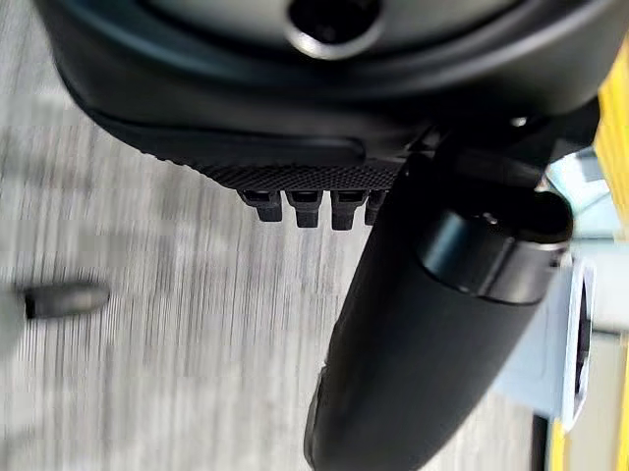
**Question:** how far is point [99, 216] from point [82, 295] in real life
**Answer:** 13.2 centimeters.

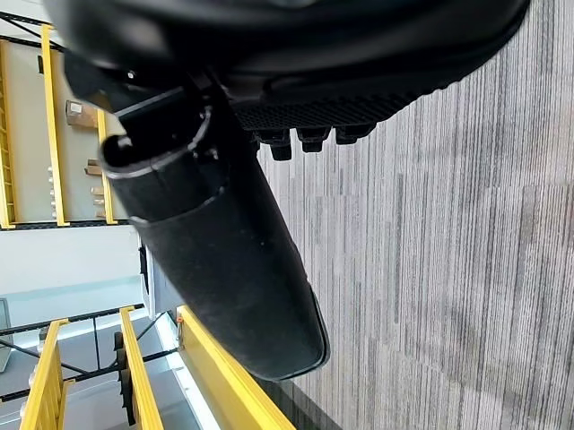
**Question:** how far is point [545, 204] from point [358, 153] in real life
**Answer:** 44.1 centimeters.

